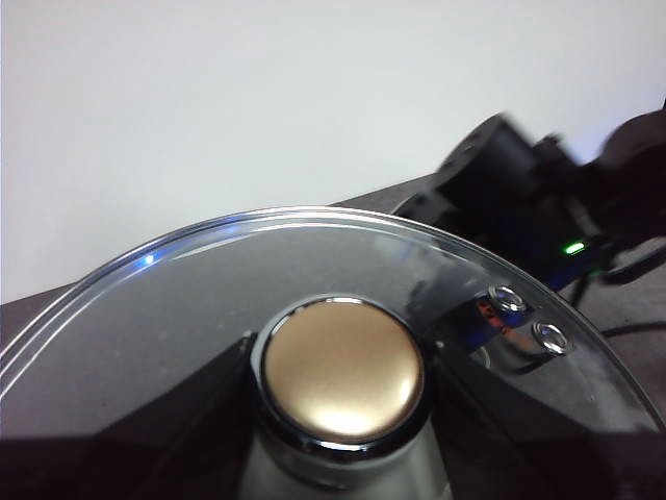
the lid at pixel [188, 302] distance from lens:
0.179 metres.
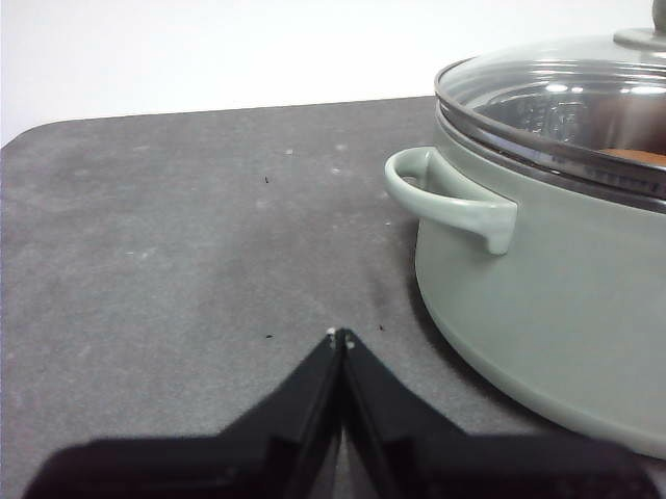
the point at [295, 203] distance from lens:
0.459 metres.
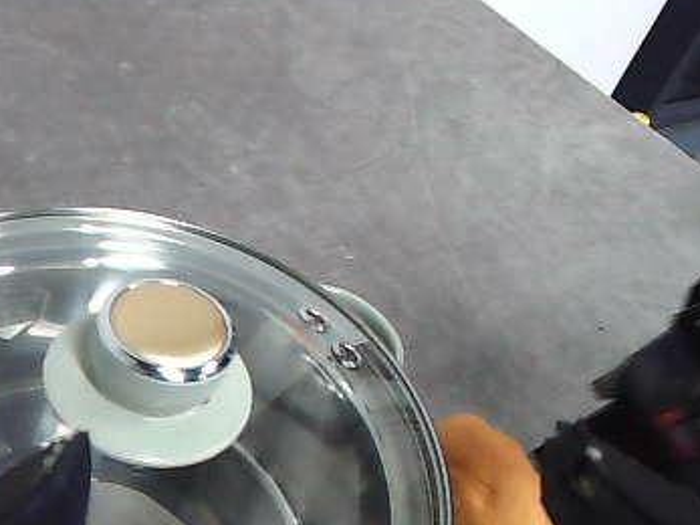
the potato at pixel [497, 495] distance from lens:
0.483 metres.
